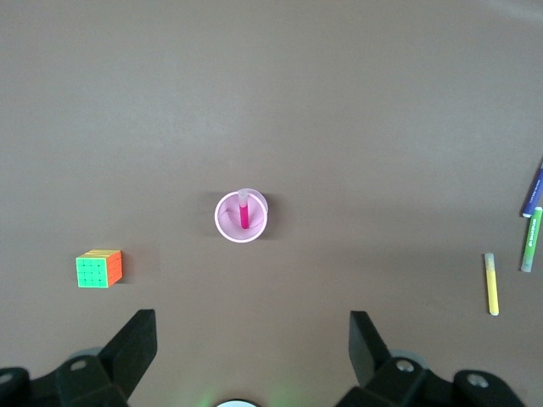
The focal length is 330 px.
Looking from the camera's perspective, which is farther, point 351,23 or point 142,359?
point 351,23

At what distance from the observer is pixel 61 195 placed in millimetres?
673

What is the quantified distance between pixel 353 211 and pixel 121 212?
0.47 m

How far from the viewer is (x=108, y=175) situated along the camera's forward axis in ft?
2.18

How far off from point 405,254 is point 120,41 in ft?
2.30

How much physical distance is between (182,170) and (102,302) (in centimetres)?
34.0

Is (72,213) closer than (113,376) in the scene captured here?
No

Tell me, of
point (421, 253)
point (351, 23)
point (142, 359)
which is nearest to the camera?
point (142, 359)

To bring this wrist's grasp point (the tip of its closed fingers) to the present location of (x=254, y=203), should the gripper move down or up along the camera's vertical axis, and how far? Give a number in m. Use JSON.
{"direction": "up", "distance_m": 0.070}

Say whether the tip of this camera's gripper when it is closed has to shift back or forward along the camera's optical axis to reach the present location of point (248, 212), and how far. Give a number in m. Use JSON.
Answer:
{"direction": "forward", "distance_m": 0.469}

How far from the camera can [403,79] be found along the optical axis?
616 mm

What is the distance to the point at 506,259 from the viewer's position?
0.66m

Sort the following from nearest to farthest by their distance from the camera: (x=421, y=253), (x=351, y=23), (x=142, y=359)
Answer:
1. (x=142, y=359)
2. (x=351, y=23)
3. (x=421, y=253)

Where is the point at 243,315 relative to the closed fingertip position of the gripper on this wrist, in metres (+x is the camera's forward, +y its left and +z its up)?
(0.531, 0.055, -0.166)

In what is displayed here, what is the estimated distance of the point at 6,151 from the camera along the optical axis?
0.66 meters

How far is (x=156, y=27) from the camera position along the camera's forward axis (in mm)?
620

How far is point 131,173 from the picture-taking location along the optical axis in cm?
66.2

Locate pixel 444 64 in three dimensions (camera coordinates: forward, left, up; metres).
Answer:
(0.609, -0.318, 0.268)

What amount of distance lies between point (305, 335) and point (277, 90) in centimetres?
50.4

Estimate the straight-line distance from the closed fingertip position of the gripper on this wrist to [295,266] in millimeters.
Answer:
518

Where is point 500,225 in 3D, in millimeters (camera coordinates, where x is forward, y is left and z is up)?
(651, -452, -38)

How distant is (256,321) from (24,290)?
0.51 metres

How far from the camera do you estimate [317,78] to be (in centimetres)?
62.2

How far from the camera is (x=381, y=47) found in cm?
61.0

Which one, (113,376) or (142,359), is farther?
(142,359)

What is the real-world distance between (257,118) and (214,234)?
0.814ft

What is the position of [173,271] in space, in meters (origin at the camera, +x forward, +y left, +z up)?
(0.688, 0.211, -0.136)
